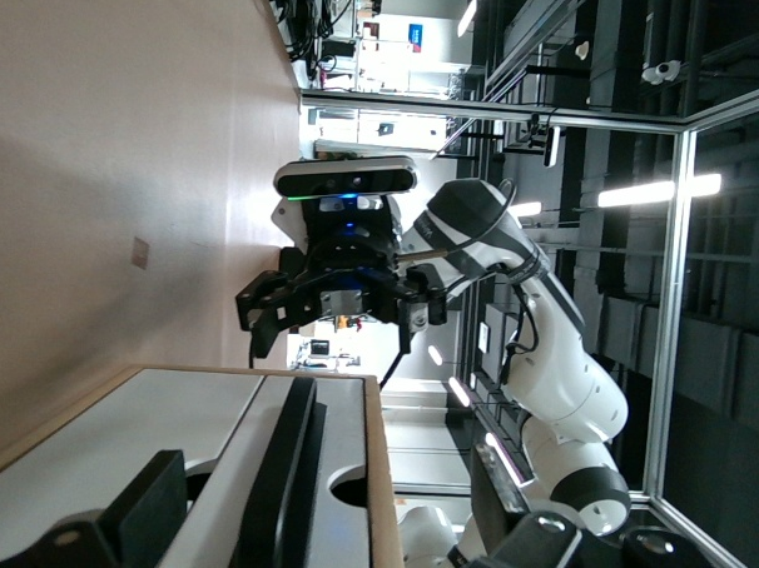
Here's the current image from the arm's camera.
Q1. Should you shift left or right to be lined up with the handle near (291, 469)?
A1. Easy: left.

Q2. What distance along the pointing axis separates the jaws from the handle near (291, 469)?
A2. Something like 0.039 meters.

